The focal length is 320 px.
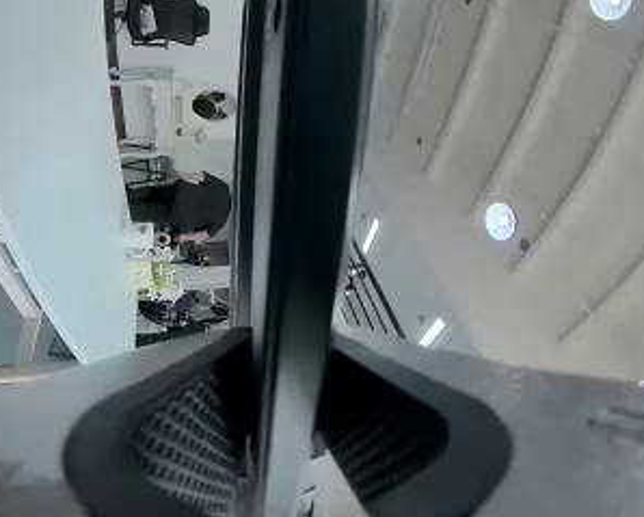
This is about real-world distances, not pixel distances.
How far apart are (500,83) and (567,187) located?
6.897 ft

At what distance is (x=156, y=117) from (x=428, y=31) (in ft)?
19.068

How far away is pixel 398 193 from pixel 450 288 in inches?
90.13

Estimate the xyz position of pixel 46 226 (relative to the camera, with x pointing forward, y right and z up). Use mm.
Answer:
(369, -387, 23)

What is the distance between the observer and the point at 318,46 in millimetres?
58

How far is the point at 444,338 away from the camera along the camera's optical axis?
6446mm

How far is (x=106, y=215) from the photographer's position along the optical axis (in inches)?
27.99

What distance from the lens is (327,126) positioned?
0.215 feet

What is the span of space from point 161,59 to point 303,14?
3.718m

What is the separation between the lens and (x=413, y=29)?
19.414 feet

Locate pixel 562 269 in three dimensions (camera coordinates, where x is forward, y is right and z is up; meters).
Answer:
(4.844, 3.819, -0.365)

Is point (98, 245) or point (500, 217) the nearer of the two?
point (98, 245)

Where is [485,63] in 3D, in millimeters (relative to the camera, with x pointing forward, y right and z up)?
(4988, 3111, 3301)

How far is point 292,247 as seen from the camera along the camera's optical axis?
0.250ft

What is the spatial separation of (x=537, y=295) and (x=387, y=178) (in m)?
3.814

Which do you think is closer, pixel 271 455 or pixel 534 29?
pixel 271 455

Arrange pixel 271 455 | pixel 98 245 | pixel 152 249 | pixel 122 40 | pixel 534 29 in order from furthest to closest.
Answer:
pixel 534 29, pixel 122 40, pixel 152 249, pixel 98 245, pixel 271 455

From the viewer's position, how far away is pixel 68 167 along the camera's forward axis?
446 mm

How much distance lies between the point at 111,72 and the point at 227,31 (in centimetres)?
136.3

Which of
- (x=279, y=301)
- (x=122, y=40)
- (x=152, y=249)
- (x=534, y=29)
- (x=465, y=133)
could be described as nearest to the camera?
(x=279, y=301)

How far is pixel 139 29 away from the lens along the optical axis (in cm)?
212.0

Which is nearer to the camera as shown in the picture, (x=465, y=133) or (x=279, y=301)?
(x=279, y=301)

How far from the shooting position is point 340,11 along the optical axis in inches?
2.21
